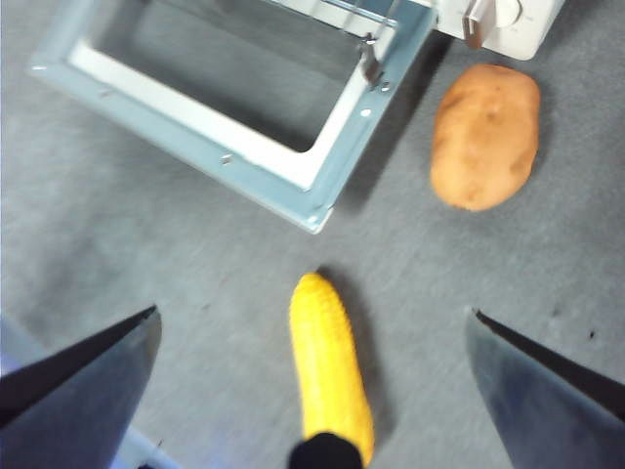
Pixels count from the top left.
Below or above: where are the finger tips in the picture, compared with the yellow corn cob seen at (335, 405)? above
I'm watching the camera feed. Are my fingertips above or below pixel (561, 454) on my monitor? above
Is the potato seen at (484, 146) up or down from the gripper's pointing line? up
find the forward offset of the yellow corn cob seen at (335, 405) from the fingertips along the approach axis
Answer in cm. 11.0
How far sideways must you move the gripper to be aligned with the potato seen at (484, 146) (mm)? 96 to the right
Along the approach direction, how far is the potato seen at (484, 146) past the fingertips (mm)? 142
